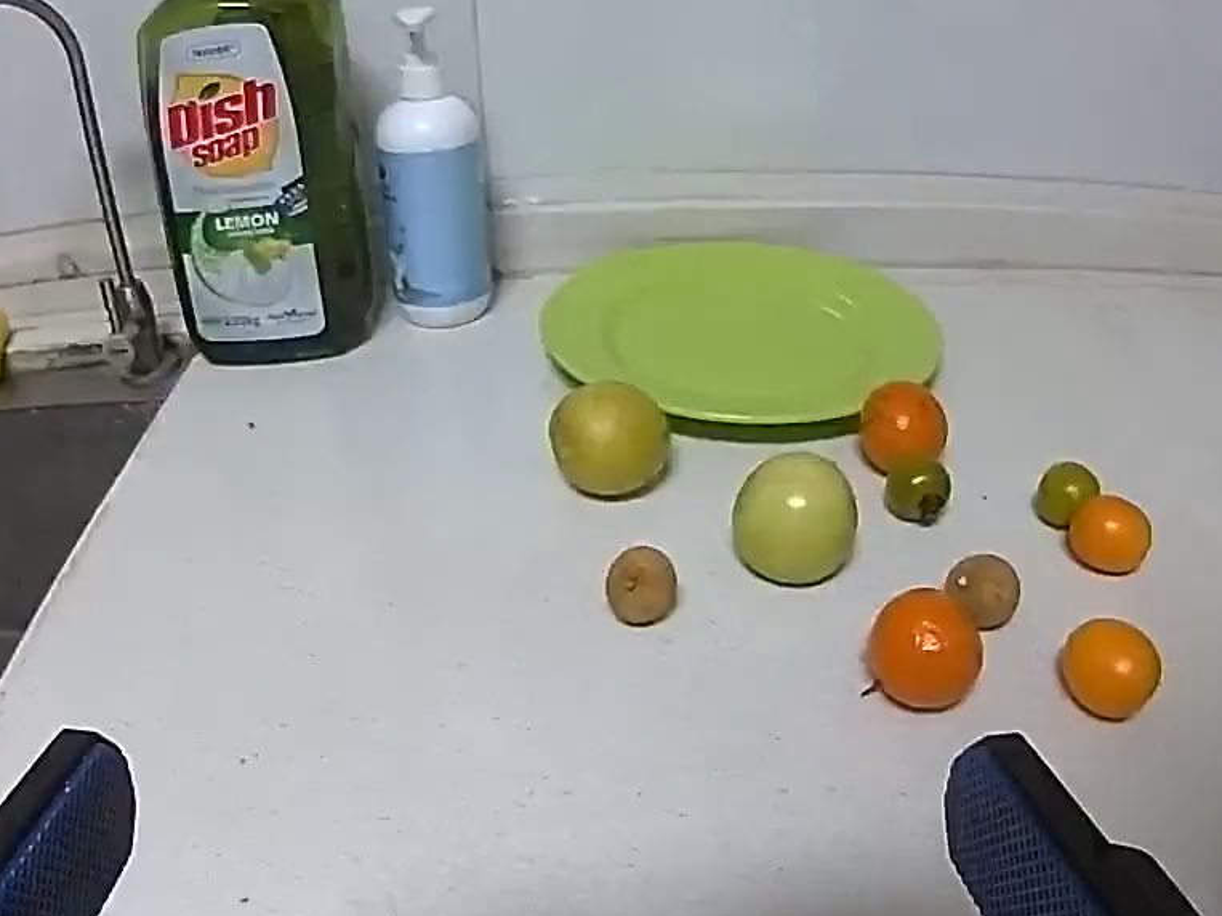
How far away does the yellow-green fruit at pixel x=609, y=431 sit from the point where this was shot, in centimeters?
40.2 centimeters.
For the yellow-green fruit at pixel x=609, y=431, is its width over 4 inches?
No.
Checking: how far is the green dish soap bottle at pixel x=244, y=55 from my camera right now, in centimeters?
45.3 centimeters.
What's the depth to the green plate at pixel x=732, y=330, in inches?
21.5 inches.
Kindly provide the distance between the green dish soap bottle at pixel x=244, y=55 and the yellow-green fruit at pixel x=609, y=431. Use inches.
10.5 inches.
